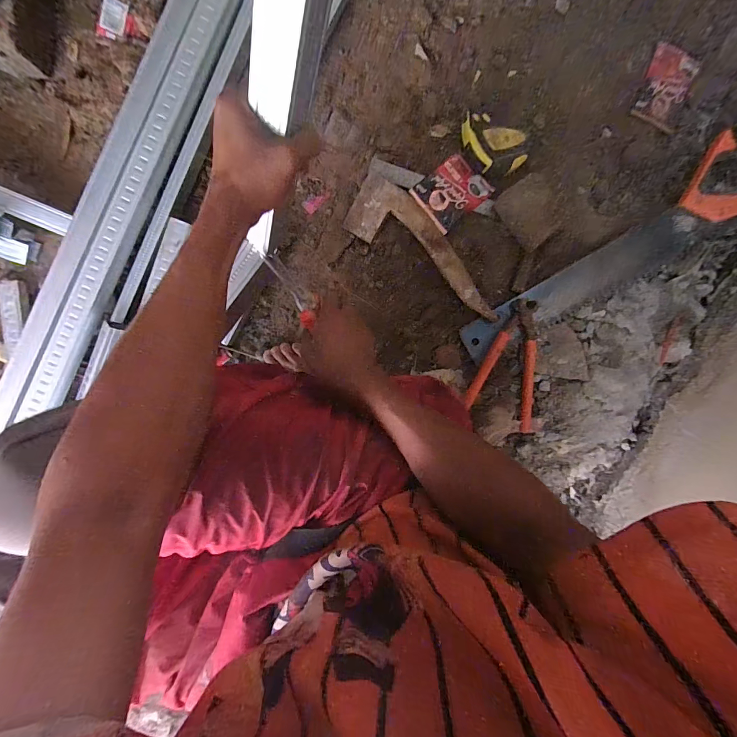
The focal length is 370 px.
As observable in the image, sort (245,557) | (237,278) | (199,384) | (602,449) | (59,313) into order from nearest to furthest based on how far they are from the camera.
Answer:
(199,384) → (245,557) → (237,278) → (59,313) → (602,449)

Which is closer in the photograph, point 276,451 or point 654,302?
point 276,451

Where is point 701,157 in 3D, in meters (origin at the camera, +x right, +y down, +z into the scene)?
(0.505, -0.320, 0.555)

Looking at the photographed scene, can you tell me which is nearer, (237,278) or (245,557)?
(245,557)

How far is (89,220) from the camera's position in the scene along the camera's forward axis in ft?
1.72

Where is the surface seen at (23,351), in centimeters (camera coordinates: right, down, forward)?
(-52.7, -2.7, 55.8)

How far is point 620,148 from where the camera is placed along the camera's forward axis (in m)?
0.58

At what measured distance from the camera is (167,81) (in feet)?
1.65

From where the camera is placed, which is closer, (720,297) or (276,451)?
(276,451)

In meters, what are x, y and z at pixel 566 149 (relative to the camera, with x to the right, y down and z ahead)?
(0.316, -0.350, 0.585)

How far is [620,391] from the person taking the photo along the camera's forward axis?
595mm

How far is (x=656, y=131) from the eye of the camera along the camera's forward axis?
576 millimetres

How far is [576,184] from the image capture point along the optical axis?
587mm

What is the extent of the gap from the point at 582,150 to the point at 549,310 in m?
0.26

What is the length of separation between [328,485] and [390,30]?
2.201ft

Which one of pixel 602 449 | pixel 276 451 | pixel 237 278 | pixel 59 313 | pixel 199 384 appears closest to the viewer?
pixel 199 384

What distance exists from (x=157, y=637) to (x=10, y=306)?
1.942ft

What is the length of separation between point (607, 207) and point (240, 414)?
632 millimetres

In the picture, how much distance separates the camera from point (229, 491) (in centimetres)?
30.2

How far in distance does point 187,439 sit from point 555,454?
58.6 centimetres

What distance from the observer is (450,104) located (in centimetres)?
58.5

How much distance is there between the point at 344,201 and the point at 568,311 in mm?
409

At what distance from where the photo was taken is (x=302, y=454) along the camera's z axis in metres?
0.34
